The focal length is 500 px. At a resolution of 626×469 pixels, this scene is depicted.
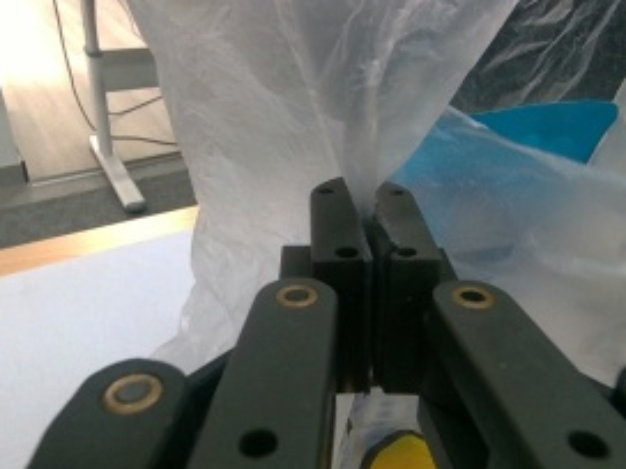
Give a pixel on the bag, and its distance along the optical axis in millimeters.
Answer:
[341, 70], 107 millimeters

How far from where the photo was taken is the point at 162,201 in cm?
168.4

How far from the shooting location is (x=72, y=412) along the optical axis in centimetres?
5.7

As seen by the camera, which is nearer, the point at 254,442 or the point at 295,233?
the point at 254,442

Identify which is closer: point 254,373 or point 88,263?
point 254,373

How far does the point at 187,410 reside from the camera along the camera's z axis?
0.199ft

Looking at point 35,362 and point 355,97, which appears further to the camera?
point 35,362

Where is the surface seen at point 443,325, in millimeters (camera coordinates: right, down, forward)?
(19, 13, 73)

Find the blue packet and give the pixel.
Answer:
[546,129]

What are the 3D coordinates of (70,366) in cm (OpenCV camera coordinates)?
(-17.9, 9.8, 37.2)

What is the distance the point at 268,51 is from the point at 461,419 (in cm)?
9.4

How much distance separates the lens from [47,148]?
1.84 metres

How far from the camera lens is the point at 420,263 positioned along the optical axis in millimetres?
85

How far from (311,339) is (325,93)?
62mm

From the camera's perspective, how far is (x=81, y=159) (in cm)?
181.3

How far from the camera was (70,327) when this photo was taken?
1.316 feet

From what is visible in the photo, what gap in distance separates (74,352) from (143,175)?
1499 mm

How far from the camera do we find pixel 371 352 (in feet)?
0.31

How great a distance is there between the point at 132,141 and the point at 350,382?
81.19 inches
